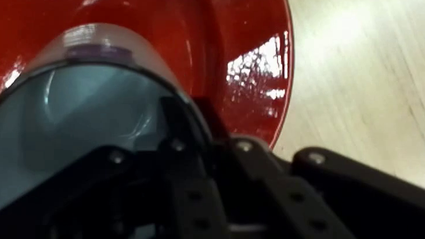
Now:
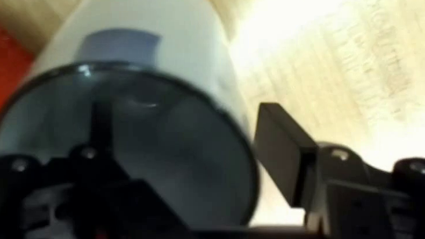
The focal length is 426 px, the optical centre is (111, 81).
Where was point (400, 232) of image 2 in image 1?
on the gripper
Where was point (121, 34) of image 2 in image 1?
moved
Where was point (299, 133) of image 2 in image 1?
on the gripper
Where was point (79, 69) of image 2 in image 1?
moved
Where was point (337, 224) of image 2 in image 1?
on the gripper
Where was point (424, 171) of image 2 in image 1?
on the gripper
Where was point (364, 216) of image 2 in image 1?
on the gripper
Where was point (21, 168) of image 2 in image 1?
on the gripper
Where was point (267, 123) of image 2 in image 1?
on the gripper
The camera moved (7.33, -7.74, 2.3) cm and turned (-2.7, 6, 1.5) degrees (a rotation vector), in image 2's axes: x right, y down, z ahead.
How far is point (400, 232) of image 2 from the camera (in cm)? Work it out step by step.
In image 1: it moves with the camera, so can't triangulate
Estimated depth ≈ 11.4 cm
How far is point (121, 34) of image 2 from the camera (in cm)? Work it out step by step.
In image 1: it moved, so can't triangulate
Estimated depth ≈ 13.4 cm
